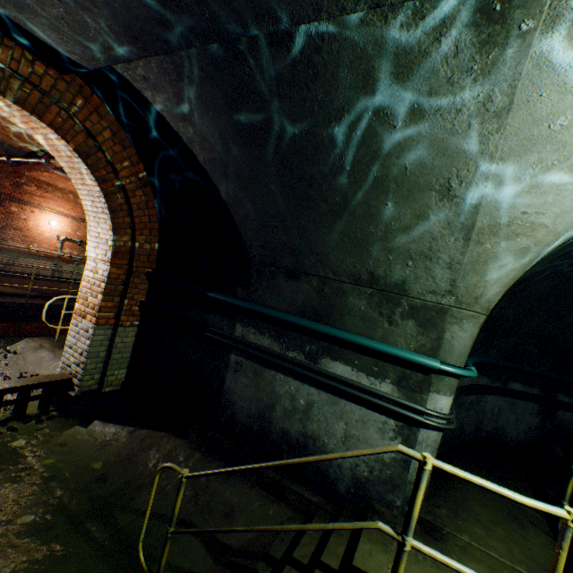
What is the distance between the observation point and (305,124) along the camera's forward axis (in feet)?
8.98

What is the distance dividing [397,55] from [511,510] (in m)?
5.13

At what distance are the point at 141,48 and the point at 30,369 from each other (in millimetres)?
5871

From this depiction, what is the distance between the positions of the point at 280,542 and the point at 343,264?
2.98 meters

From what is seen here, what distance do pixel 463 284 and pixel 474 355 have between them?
9.36ft

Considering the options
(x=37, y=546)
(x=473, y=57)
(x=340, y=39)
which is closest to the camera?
(x=473, y=57)

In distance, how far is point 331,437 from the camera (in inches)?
133

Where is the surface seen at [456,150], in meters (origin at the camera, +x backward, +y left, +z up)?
(-2.31, -1.37, 1.09)

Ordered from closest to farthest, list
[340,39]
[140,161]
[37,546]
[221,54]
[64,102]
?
[340,39] → [221,54] → [37,546] → [64,102] → [140,161]

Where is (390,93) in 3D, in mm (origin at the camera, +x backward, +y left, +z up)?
(-2213, -806, 1490)

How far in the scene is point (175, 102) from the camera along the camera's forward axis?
3.21 metres

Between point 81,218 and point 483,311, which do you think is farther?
point 81,218

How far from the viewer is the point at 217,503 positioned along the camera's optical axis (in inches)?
134

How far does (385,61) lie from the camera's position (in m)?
2.05

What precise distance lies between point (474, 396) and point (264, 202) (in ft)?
16.9

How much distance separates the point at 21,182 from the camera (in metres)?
10.8

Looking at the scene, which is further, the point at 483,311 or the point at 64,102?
the point at 64,102

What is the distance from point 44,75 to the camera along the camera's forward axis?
320 cm

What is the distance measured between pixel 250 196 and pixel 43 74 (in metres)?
2.59

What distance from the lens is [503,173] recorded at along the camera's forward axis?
226 cm

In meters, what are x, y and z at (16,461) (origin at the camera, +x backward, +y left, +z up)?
(-3.64, 3.43, -2.23)

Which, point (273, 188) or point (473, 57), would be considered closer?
point (473, 57)

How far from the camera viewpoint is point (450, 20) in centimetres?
172
